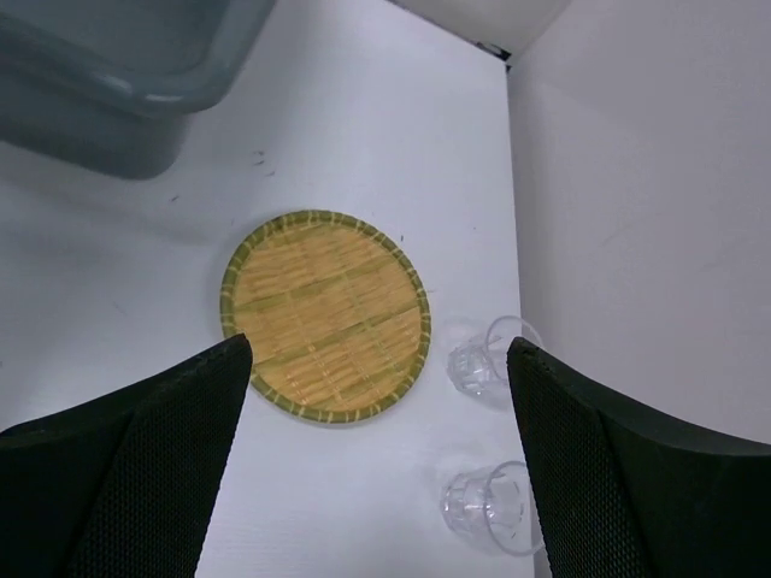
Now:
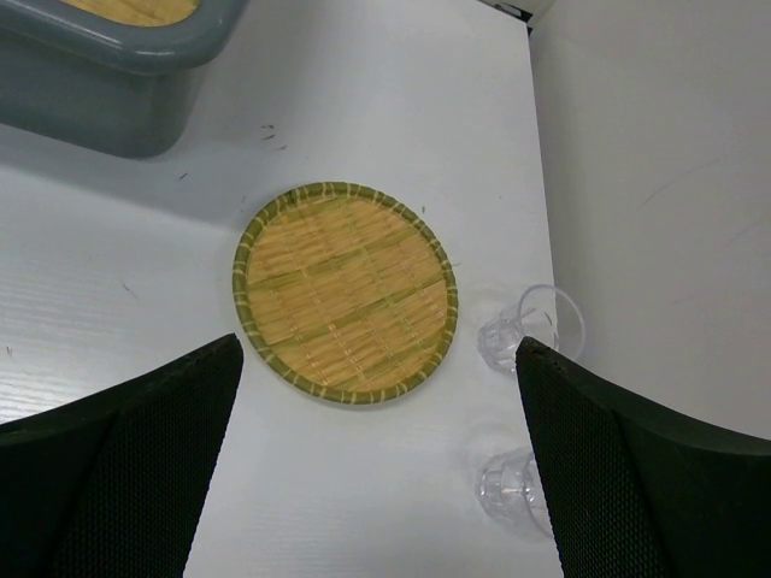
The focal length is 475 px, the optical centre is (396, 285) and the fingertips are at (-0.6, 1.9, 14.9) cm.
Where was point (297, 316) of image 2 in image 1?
[279, 337]
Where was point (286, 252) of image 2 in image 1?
[271, 275]
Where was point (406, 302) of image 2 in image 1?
[382, 327]
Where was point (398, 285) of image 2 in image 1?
[375, 310]
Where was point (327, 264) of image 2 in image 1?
[309, 288]
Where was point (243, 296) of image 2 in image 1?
[230, 318]
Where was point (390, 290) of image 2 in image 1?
[368, 315]
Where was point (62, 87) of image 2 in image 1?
[63, 115]
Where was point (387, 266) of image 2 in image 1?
[366, 292]
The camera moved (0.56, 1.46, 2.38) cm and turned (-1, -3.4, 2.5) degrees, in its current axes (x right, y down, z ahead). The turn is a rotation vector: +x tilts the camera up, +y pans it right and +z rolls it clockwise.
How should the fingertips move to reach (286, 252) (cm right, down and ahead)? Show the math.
Same point in image 1: (271, 275)
Lens distortion: small
With the camera's turn undone = (271, 275) rotated by (1, 3.4, -2.5) degrees = (300, 272)
Disparity in y = 272 - 252 = 20 px
Pixels from centre = 272 - 285 = -13 px
Depth = (focal length × move down - pixels from centre × move ahead) / disparity = (475 × 1.46 - (-13) × 2.38) / 20 = (693.5 - (-30.94)) / 20 = 724.44 / 20 = 36.2 cm
Right of the camera = (x - centre x) × depth / focal length = (286 - 396) × 36.2 / 475 = -8.4 cm
Down from the camera = (y - centre y) × depth / focal length = (252 - 285) × 36.2 / 475 = -2.5 cm
From the fingertips = (right, down, depth) - fingertips = (-8.4, -2.5, 36.2) - (-0.6, 1.9, 14.9) = (-7.8, -4.4, 21.3) cm
Would the fingertips close on that exact spot? no
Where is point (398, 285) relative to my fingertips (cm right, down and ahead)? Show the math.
Same point in image 1: (375, 310)
Lens distortion: small
With the camera's turn undone = (375, 310) rotated by (1, 3.4, -2.5) degrees = (404, 302)
Disparity in y = 302 - 285 = 17 px
Pixels from centre = 302 - 285 = 17 px
Depth = (focal length × move down - pixels from centre × move ahead) / disparity = (475 × 1.46 - 17 × 2.38) / 17 = (693.5 - 40.46) / 17 = 653.04 / 17 = 38.4 cm
Right of the camera = (x - centre x) × depth / focal length = (398 - 396) × 38.4 / 475 = 0.2 cm
Down from the camera = (y - centre y) × depth / focal length = (285 - 285) × 38.4 / 475 = 0.0 cm
From the fingertips = (right, down, depth) - fingertips = (0.2, 0.0, 38.4) - (-0.6, 1.9, 14.9) = (0.8, -1.9, 23.5) cm
Would the fingertips close on that exact spot? no
